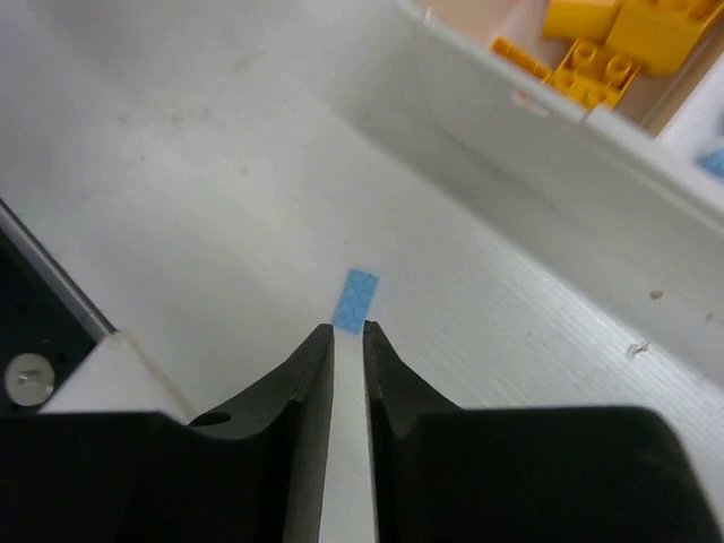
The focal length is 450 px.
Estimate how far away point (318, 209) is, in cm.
23.9
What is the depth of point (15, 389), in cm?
24.8
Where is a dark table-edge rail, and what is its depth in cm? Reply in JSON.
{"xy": [34, 317], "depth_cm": 25.1}
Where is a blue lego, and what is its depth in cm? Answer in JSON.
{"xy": [360, 299], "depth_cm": 23.0}
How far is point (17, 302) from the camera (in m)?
0.254
